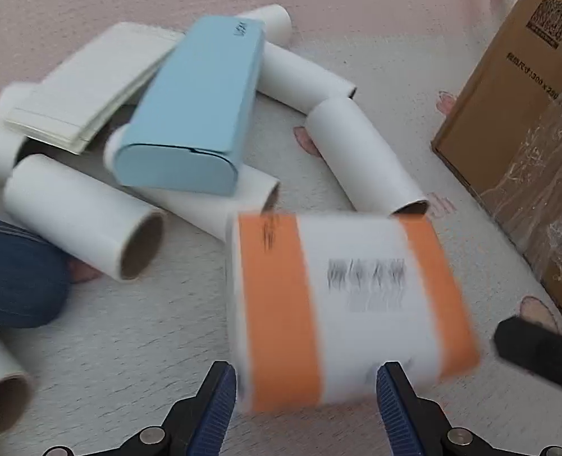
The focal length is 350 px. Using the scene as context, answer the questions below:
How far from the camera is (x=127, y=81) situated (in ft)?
0.670

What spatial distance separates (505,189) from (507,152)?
0.105ft

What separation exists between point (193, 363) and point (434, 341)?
0.377ft

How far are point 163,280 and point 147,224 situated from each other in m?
0.032

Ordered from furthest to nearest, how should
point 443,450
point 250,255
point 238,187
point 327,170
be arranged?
point 327,170, point 238,187, point 250,255, point 443,450

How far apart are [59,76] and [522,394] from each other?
40.1cm

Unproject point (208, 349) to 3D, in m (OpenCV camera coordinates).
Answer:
(-0.038, 0.061, 0.166)

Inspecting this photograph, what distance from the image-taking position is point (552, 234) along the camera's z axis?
207mm

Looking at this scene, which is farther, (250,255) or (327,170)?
(327,170)

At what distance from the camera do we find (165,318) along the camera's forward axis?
0.171 metres

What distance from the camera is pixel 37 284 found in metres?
0.131

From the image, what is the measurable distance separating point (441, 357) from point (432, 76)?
376 mm

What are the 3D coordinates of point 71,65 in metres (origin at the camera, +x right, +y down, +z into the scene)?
(-0.157, -0.127, 0.204)

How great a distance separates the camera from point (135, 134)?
154 millimetres

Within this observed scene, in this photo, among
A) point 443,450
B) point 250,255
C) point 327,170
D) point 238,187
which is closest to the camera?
point 443,450

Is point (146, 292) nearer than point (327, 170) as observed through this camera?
Yes

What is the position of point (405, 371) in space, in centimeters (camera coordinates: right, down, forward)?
(4.9, 5.6, 12.2)

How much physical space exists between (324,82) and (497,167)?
0.504 feet

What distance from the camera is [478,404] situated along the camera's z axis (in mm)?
171

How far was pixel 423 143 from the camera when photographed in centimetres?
29.6

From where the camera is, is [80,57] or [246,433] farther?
[80,57]

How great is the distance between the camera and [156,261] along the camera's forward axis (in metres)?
0.188

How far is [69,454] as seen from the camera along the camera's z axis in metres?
0.061
